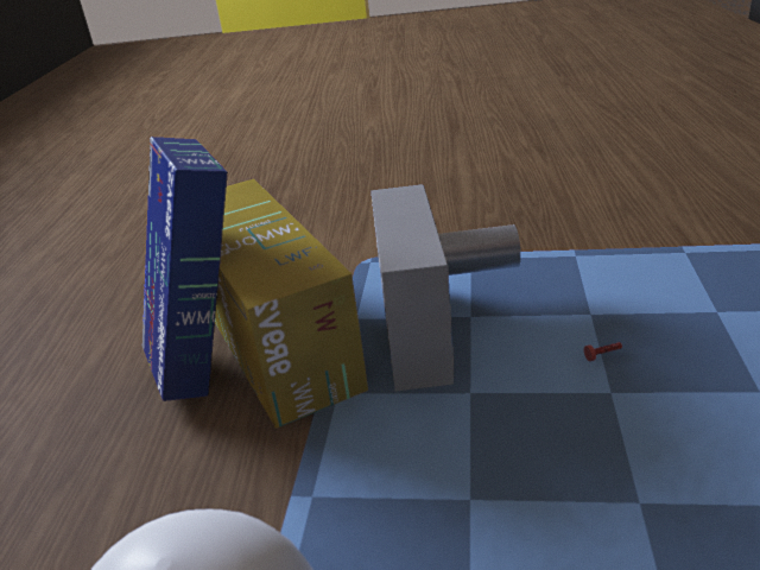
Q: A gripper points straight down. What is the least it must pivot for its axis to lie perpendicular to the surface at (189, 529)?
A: 22 degrees.
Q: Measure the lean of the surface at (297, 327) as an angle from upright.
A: 0 degrees.
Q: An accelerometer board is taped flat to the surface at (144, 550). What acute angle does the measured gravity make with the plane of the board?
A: 77 degrees.
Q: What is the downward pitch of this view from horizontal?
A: 31 degrees.
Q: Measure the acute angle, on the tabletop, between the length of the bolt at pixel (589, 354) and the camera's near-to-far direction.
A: 79 degrees.
